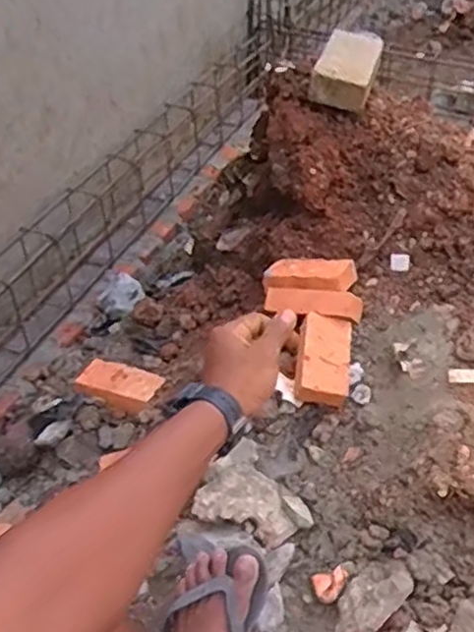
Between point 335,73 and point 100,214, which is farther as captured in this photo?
point 100,214

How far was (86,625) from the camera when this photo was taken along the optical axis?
0.424 metres

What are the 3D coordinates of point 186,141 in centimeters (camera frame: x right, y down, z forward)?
(-16.2, -59.5, 241.5)

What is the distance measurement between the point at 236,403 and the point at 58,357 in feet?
3.482

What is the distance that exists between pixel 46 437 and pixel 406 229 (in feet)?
2.545

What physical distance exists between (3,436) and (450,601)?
0.933m

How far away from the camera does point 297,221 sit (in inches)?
54.18

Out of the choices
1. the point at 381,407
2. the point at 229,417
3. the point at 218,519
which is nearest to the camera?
the point at 229,417

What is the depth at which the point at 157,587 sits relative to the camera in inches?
39.99

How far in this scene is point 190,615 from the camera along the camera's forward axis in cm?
89.7

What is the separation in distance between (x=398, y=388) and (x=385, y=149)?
0.510 meters

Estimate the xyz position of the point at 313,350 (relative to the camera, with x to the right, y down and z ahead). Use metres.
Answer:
(0.129, 0.058, 1.130)

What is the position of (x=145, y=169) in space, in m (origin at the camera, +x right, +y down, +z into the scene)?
(-0.271, -0.446, 2.178)

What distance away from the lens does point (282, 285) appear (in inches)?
49.77

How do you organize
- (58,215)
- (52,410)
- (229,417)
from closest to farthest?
1. (229,417)
2. (52,410)
3. (58,215)

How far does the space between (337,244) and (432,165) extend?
23.2 centimetres

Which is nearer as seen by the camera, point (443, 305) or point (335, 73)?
point (443, 305)

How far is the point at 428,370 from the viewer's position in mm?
1081

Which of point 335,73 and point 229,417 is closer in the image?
point 229,417

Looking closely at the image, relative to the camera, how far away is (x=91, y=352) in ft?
5.075

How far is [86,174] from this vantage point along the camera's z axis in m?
1.924

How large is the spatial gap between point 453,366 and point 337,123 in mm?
582

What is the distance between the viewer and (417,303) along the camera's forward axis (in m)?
1.200
